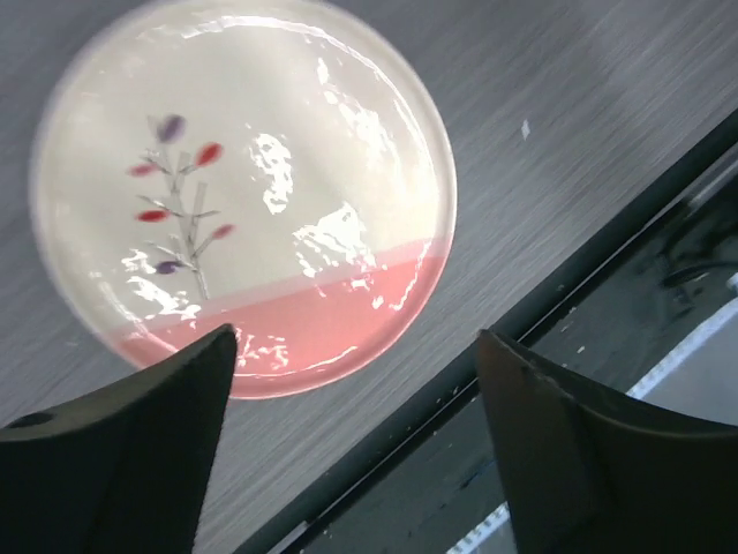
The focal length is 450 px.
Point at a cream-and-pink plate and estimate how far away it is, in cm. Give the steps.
Position in the image: (242, 167)
Opposite edges: (32, 199), (456, 199)
Size in pixels = 456 - 32 = 424 px
Physical size: about 21.5 cm
Distance from the camera = focal length * physical size / size in pixels = 450 * 21.5 / 424 = 22.8 cm
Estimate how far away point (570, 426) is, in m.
0.085
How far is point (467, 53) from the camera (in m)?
0.250
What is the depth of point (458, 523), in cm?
36.3
